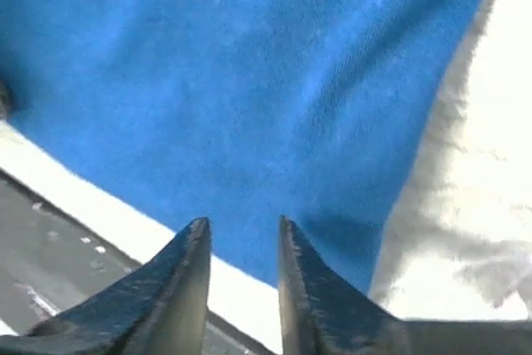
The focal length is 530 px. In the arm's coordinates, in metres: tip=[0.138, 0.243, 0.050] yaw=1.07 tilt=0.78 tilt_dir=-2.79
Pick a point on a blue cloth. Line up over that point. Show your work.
Blue cloth: pixel (221, 27)
Where the gripper would land: (298, 196)
Error right in the picture: about -0.027 m
Error up in the picture: about 0.051 m
Picture right, in the arm's axes = (cos(yaw), sin(yaw)) = (cos(1.07), sin(1.07)) = (0.480, 0.877)
Picture up, in the arm's axes = (-sin(yaw), cos(yaw)) = (-0.877, 0.480)
Move = error right * picture right + error up * picture up = -0.027 * (0.480, 0.877) + 0.051 * (-0.877, 0.480) = (-0.058, 0.001) m
New position = tip + move = (0.138, 0.243) + (-0.058, 0.001) = (0.080, 0.244) m
Distance to move = sqrt((-0.058)^2 + 0.001^2) = 0.058 m
Lined up to begin with (within 0.02 m)? 0.058 >= 0.02, so no
